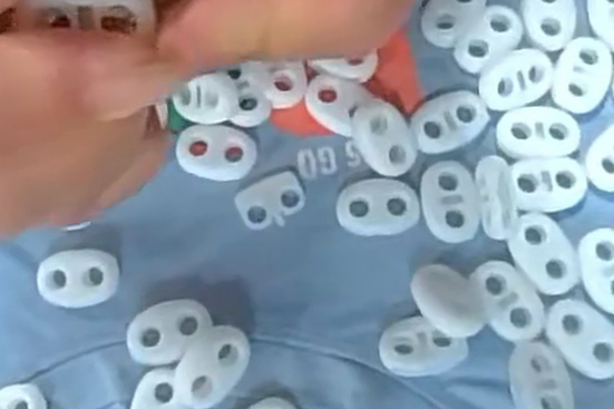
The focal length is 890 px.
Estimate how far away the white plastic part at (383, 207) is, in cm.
24.3
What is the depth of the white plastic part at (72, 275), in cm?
23.9
